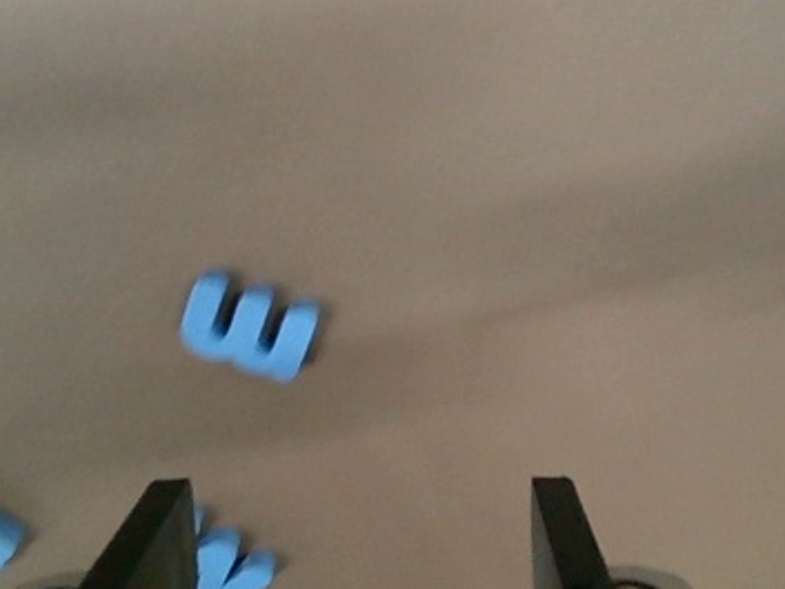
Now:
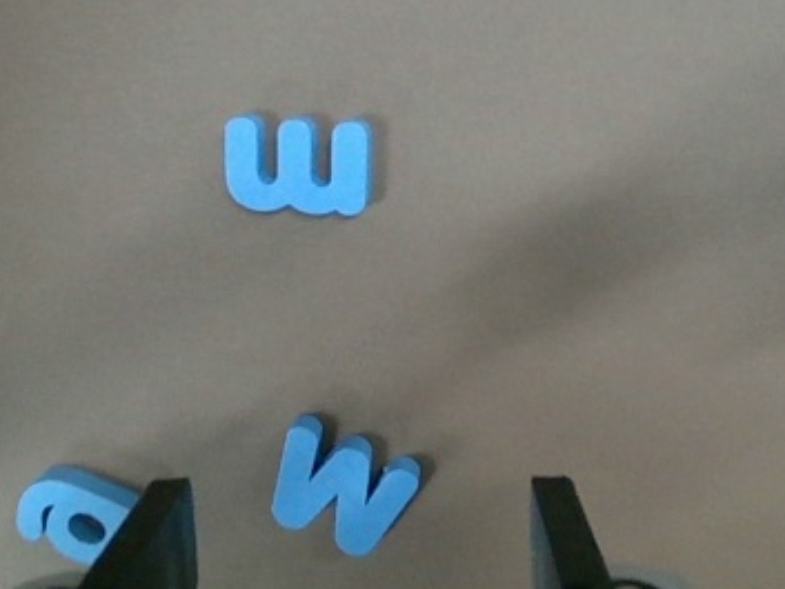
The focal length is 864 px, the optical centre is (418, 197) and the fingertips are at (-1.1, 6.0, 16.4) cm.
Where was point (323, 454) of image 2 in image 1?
[199, 537]
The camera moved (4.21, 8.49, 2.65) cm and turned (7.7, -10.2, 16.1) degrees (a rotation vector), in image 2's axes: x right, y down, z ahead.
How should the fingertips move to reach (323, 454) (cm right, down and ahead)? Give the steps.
In image 1: (199, 537)
Lens distortion: small
With the camera's turn undone = (199, 537) rotated by (-7.7, 10.2, -16.1) degrees = (470, 699)
Disparity in y = 699 − 454 = 245 px
Pixels from centre = 699 − 197 = 502 px
Depth = (focal length × move down − pixels from centre × move ahead) / disparity = (864 × 8.49 − 502 × 2.65) / 245 = (7335.36 − 1330.3) / 245 = 6005.06 / 245 = 24.5 cm
Right of the camera = (x − centre x) × depth / focal length = (323 − 418) × 24.5 / 864 = -2.7 cm
Down from the camera = (y − centre y) × depth / focal length = (454 − 197) × 24.5 / 864 = 7.3 cm
From the fingertips = (right, down, depth) − fingertips = (-2.7, 7.3, 24.5) − (-1.1, 6.0, 16.4) = (-1.6, 1.3, 8.1) cm
Between the fingers? no
